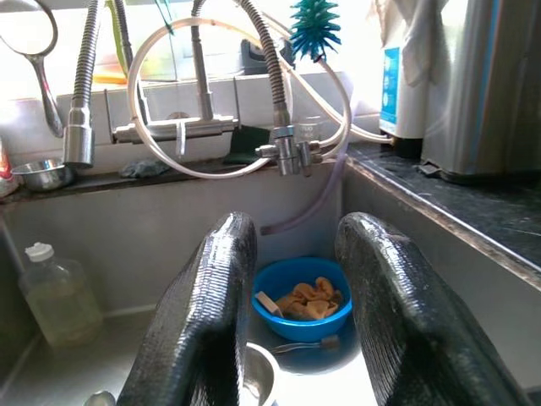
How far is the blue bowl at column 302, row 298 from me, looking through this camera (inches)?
21.3
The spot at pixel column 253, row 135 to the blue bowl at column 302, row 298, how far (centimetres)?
27.5
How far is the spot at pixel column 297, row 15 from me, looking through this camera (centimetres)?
35.9
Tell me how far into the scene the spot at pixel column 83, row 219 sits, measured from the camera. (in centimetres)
50.0
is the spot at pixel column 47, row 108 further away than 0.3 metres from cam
Yep.
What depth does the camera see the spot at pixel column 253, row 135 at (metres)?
0.548
